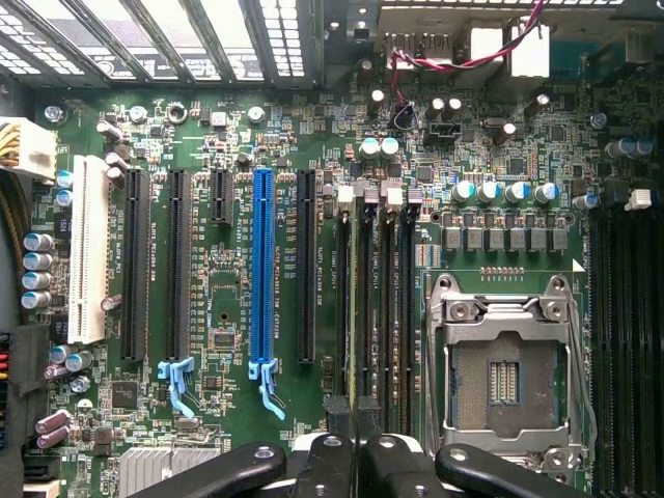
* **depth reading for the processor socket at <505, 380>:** 196 mm.
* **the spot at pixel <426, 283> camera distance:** 198 mm.
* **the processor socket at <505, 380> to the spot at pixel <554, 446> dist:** 38 mm.
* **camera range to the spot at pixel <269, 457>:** 88 mm.
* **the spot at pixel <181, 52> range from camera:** 172 mm.
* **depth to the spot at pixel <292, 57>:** 173 mm.
